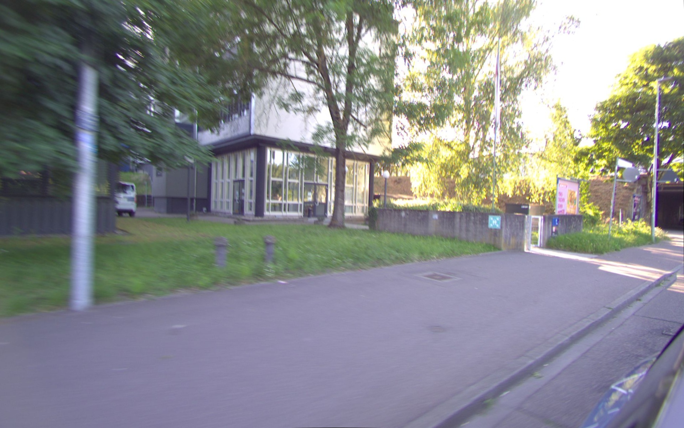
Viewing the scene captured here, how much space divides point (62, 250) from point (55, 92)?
11.6 ft

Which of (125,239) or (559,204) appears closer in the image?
(125,239)

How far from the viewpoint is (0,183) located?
29.0ft

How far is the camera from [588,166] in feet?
82.6

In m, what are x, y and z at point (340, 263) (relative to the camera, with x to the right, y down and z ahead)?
(0.07, 1.09, 7.45)

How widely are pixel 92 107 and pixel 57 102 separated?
2.57ft

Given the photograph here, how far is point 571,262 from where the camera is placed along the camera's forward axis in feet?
31.6

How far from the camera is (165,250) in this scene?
685 centimetres

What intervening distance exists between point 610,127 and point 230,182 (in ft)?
82.7

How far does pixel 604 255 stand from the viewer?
39.5 ft

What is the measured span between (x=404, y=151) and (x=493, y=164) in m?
10.7

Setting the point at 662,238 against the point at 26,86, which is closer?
the point at 26,86

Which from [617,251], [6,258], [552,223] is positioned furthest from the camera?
[552,223]

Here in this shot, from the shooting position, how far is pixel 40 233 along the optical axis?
923cm

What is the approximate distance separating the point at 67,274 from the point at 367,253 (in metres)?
5.64

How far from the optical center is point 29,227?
30.0 ft

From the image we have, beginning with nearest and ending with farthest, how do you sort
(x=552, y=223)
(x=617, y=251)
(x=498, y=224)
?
(x=498, y=224) < (x=617, y=251) < (x=552, y=223)

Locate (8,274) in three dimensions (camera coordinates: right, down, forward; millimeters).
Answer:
(-4654, 884, 5001)

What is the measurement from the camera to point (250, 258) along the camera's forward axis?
691 centimetres

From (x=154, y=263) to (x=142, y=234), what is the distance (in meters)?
4.55

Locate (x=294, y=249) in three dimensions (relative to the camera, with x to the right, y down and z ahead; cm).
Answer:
(-93, 83, 771)

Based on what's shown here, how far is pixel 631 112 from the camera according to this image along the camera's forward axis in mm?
20786

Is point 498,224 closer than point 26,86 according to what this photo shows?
No
